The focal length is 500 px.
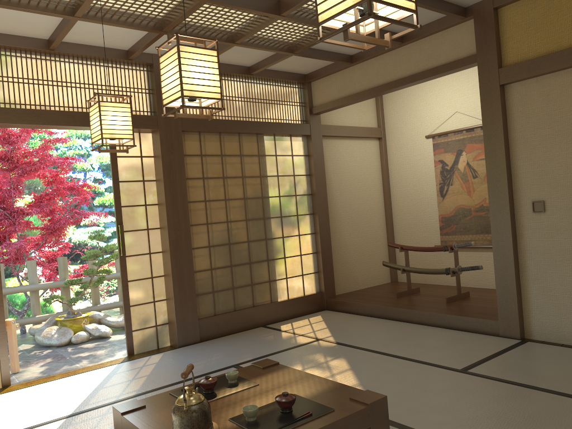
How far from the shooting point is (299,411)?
2.32 metres

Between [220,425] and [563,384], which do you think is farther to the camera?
[563,384]

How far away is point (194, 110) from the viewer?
5.38 meters

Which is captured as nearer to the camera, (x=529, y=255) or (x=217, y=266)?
(x=529, y=255)

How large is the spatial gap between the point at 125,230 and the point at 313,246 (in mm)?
2402

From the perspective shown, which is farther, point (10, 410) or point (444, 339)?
point (444, 339)

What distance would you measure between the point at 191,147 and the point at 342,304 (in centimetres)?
260

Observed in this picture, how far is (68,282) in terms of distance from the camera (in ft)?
21.2

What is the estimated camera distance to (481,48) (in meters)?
4.41

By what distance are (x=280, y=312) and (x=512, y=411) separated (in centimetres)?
330

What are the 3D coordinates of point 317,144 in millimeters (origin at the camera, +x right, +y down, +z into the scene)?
(403, -888, 6327)

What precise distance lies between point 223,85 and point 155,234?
1.86 m

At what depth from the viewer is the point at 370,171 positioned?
23.1 feet

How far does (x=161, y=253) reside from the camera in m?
5.18

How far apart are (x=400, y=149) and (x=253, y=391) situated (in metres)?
5.03

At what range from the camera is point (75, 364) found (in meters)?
5.13

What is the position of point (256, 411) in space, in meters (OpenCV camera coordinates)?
(-0.13, 0.90, 2.26)

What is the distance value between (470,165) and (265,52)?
2.87 m

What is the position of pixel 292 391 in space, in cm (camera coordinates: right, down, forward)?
(3, 93, 260)

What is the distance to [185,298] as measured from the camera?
5107 millimetres

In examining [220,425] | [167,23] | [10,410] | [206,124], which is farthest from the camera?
[206,124]

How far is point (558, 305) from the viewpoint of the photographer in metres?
4.12

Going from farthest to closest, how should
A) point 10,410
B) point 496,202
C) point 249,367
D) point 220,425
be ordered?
point 496,202, point 10,410, point 249,367, point 220,425
